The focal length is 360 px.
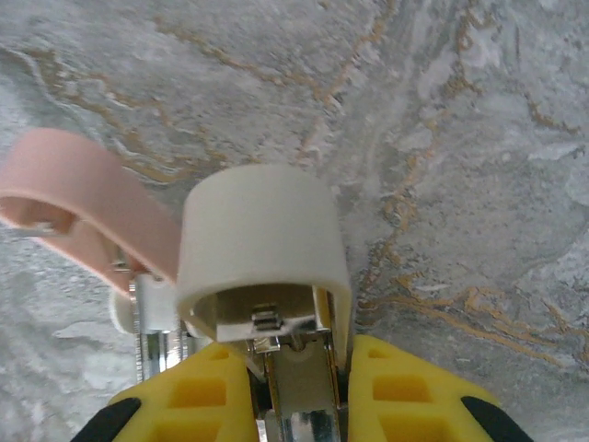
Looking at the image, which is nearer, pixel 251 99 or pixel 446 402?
pixel 446 402

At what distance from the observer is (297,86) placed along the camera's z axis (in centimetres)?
12.7

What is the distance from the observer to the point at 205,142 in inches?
5.20

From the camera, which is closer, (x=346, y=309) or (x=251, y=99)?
(x=346, y=309)

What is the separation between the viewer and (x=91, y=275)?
0.139 m

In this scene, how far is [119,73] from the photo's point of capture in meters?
0.137

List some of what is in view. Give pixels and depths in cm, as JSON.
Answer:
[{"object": "metallic channel", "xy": [304, 390], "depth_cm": 8.7}]

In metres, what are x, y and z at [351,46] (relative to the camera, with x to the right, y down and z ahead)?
(0.019, -0.061, 0.124)

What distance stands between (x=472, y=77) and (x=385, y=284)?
0.075 meters

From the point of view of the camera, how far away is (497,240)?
4.63 inches

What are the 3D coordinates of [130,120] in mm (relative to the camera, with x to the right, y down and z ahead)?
(-63, -39, 137)

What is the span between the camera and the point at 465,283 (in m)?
0.119

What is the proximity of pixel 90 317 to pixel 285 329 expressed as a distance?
0.351 ft

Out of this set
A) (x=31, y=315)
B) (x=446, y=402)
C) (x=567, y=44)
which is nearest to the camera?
(x=446, y=402)

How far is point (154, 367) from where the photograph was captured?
117 mm

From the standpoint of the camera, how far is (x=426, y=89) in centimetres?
12.1

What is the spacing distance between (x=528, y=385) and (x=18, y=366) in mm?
191

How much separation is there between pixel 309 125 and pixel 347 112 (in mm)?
14
